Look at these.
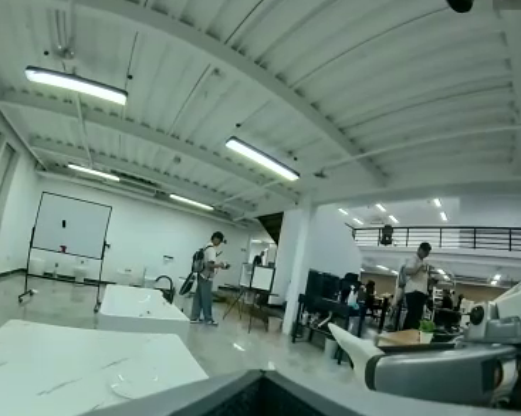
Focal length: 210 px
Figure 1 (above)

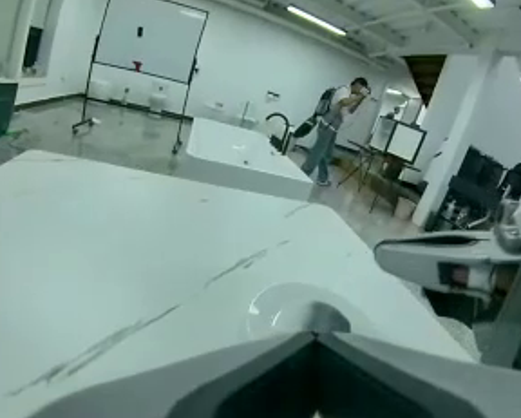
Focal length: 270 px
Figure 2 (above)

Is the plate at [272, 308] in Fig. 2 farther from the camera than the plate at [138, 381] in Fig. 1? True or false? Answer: False.
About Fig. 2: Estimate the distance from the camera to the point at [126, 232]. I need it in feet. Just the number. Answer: 1.2
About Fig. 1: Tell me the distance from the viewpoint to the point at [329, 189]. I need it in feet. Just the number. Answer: 13.6
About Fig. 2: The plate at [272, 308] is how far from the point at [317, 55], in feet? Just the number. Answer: 18.8
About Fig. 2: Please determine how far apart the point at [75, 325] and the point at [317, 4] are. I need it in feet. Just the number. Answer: 16.9
